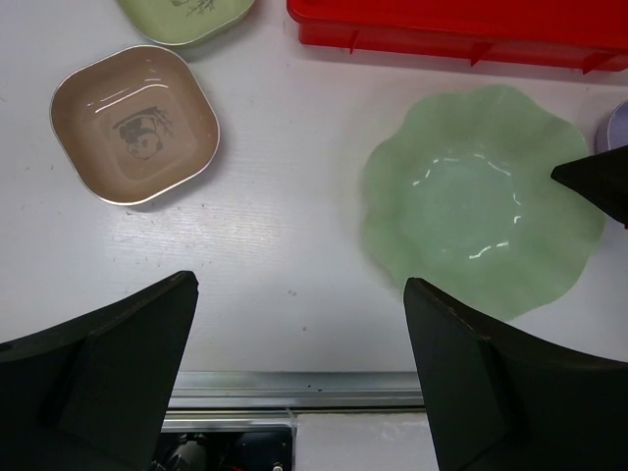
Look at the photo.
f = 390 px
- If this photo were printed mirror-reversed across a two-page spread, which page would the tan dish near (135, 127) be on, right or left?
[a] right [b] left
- [a]
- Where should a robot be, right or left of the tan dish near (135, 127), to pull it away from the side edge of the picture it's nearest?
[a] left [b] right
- [b]
